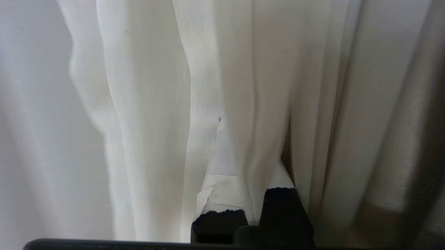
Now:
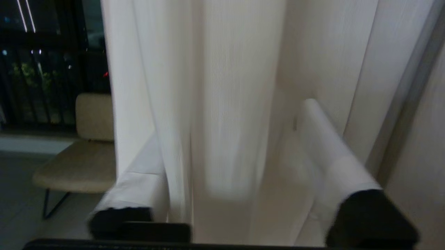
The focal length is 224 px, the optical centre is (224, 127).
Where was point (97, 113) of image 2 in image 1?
out of view
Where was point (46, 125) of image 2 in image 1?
out of view
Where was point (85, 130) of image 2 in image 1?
out of view
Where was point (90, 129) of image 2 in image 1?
out of view
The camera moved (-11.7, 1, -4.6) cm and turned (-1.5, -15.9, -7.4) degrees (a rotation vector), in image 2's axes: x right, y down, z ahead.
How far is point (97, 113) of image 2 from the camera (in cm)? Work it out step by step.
In image 1: out of view, so can't triangulate
Depth ≈ 175.8 cm
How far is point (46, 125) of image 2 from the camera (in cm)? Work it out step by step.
In image 1: out of view, so can't triangulate
Depth ≈ 209.8 cm
